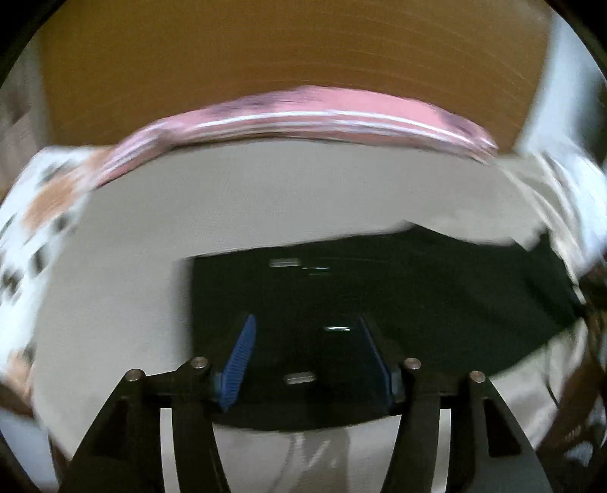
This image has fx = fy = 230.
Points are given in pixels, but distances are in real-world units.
distance from the point at 276,153 to the point at 460,134 - 526 mm
depth of the point at 329,305 - 238 mm
the point at 214,377–the point at 329,305 distance - 180 mm
the point at 460,134 depth - 494 mm
depth difference (the point at 276,153 farther than the point at 214,377) - 367 mm
